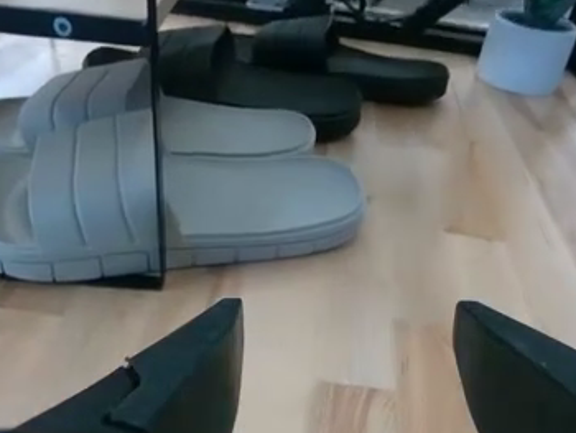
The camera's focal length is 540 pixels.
When the grey slide located at (46, 209) and the black slide located at (204, 74) are slid together sideways, which edge of the grey slide located at (46, 209) makes contact, left or right?
Answer:
Right.
If the black slide located at (204, 74) and the grey slide located at (46, 209) traded places in a tray, with the black slide located at (204, 74) moving to where the grey slide located at (46, 209) is, which way in the image would the black slide located at (204, 74) move, right or left?
Answer:
Left.
